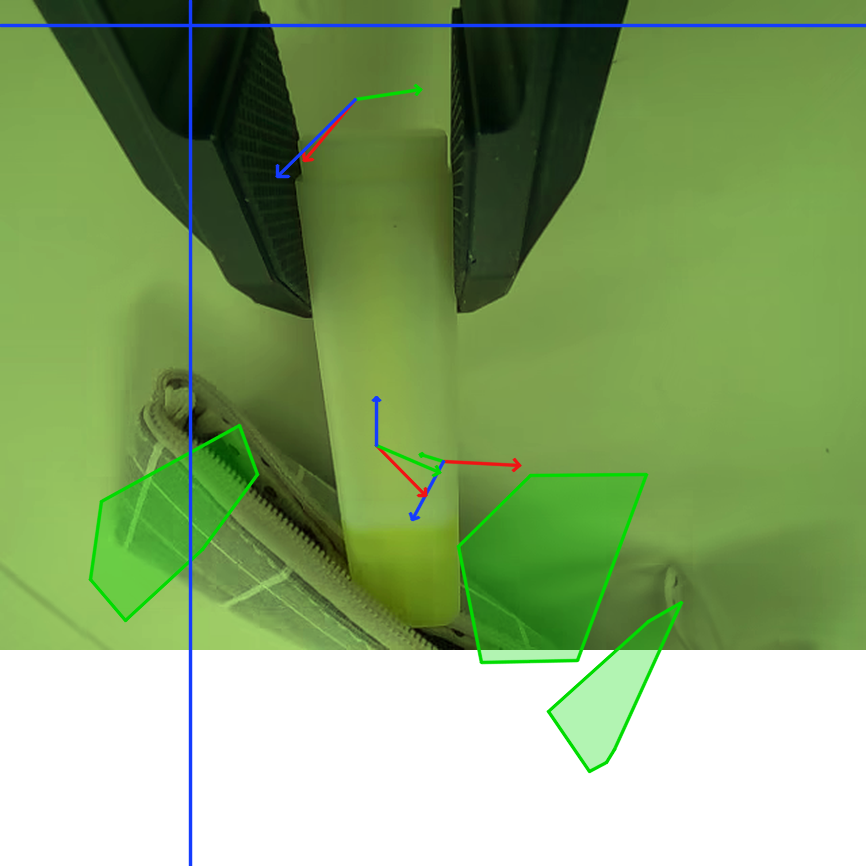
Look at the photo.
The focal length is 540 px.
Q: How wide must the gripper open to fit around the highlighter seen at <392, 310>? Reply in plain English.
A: Close to 2.4 centimetres.
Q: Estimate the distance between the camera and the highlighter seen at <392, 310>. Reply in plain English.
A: The depth is 8.8 centimetres.
